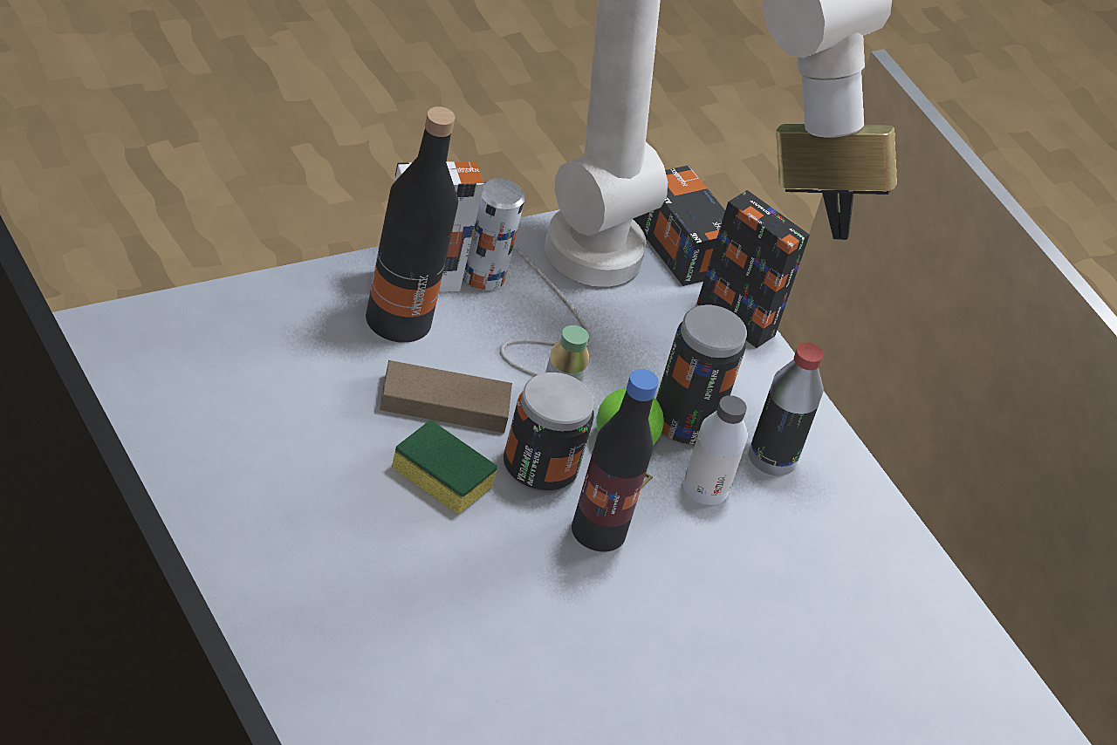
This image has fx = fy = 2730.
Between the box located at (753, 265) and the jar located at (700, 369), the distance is 0.22 m.
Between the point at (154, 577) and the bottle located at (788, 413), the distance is 1.04 m.
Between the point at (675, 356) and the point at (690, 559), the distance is 0.23 m.
